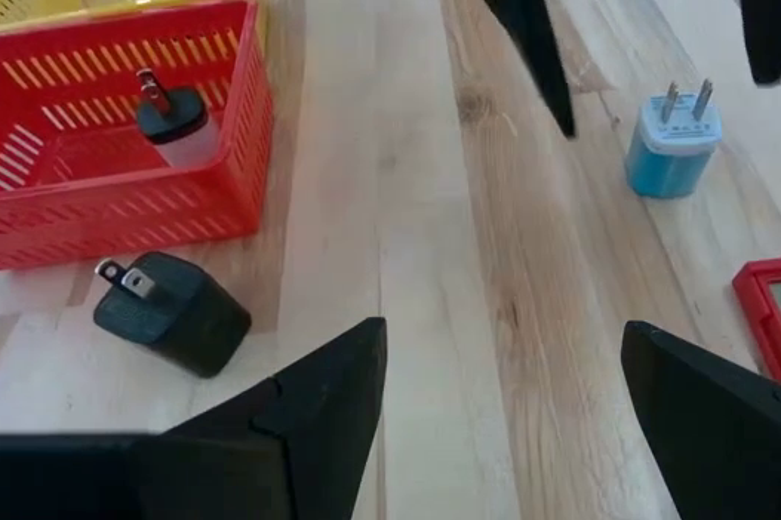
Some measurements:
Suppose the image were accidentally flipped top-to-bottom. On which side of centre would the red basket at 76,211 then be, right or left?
left

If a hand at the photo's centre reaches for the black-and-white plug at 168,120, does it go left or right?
left

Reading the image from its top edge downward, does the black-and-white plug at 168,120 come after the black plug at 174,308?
no

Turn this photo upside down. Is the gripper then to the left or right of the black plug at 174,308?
left

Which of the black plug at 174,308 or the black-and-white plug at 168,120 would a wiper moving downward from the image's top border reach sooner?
the black-and-white plug

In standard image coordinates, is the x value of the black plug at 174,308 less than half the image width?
yes

